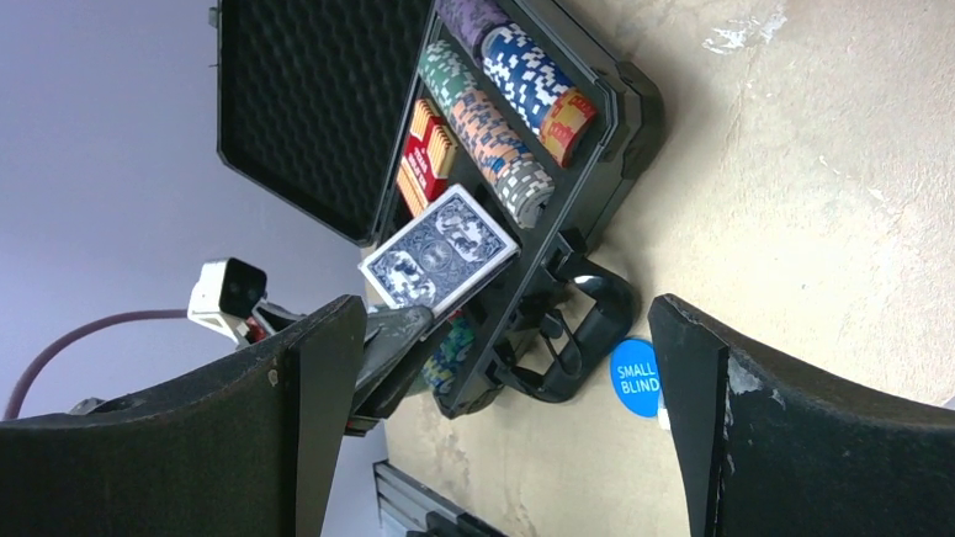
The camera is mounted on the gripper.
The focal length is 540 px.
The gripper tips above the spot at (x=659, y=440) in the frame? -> Yep
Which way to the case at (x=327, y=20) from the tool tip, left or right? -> Left!
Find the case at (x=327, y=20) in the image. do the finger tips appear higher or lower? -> Lower
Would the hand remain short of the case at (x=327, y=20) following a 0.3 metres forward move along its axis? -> Yep
